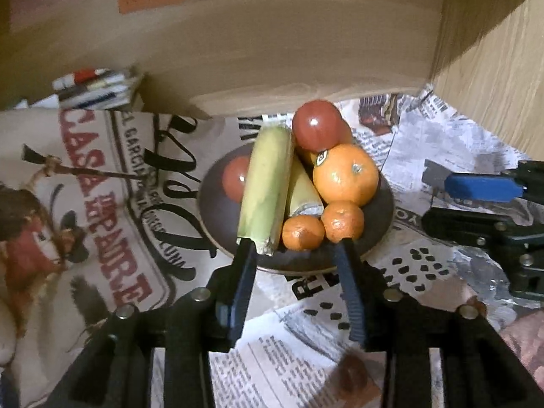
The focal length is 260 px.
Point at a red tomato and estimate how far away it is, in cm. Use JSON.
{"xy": [317, 121], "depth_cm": 22.3}
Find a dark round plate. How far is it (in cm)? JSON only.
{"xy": [218, 213], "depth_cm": 23.4}
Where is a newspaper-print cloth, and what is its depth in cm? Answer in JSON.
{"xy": [86, 243], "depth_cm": 20.0}
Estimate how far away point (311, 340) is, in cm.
16.1
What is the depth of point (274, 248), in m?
0.191
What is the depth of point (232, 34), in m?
0.293
